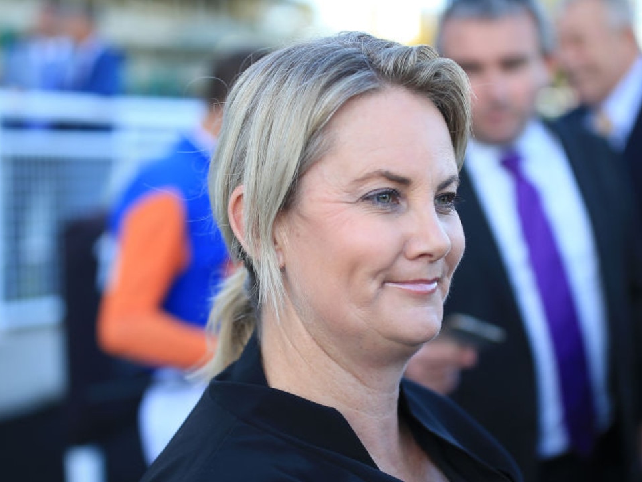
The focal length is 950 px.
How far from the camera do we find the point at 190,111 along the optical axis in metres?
7.61

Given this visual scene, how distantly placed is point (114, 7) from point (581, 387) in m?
29.1

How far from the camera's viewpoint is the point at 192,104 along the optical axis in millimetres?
8136

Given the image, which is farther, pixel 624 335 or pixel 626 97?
pixel 626 97

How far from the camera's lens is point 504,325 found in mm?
2710

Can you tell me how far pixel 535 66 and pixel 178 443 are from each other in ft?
6.72

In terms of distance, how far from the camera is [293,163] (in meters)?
1.54

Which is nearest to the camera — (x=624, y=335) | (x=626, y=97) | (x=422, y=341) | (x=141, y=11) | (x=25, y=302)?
(x=422, y=341)

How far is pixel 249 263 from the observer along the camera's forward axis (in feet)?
5.72

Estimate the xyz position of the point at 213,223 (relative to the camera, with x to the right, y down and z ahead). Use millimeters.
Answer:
(-222, -37, 1981)

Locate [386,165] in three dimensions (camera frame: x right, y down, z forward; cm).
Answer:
(11, -12, 154)

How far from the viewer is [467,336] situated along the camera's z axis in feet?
8.08

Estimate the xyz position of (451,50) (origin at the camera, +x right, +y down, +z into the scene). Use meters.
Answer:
(0.43, -0.62, 3.09)

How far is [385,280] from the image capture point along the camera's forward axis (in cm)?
156

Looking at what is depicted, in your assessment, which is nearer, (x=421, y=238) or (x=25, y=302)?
(x=421, y=238)

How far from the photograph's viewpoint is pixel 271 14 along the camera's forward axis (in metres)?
38.6

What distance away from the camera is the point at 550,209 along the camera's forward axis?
9.57 feet

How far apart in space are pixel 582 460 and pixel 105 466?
182cm

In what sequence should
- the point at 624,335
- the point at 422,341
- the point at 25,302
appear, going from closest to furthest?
the point at 422,341 → the point at 624,335 → the point at 25,302

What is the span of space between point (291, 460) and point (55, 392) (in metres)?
5.76

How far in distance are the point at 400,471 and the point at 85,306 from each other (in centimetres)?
267

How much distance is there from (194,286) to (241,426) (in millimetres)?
1891

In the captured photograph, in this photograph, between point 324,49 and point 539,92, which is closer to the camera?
point 324,49
